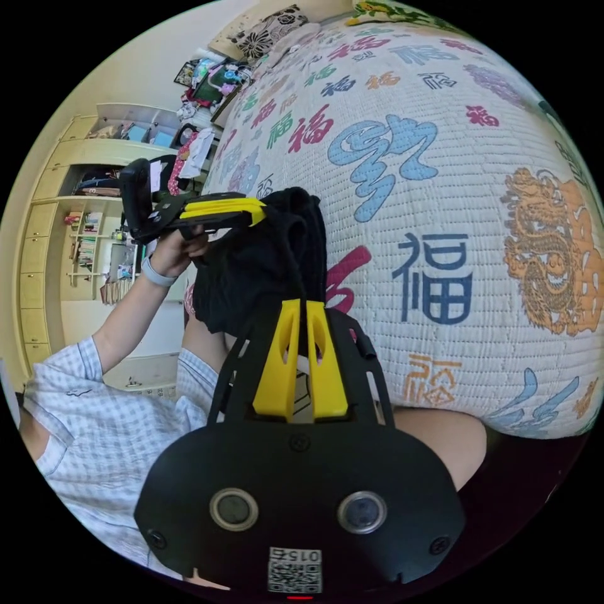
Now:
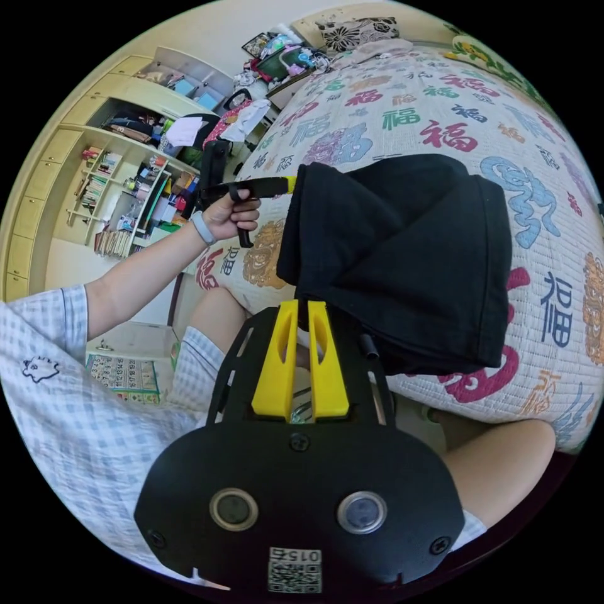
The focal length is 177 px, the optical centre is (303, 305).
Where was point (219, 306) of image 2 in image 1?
[198, 329]
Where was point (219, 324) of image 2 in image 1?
[199, 342]
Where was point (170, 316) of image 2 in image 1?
hidden
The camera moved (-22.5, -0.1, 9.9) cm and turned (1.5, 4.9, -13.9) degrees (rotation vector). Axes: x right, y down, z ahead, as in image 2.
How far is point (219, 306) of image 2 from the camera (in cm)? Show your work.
Match in image 1: (198, 329)
Lens distortion: too large to triangulate
Depth by eye ≈ 46.9 cm
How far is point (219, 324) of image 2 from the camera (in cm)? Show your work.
Match in image 1: (199, 342)
Lens distortion: too large to triangulate
Depth by eye ≈ 43.4 cm
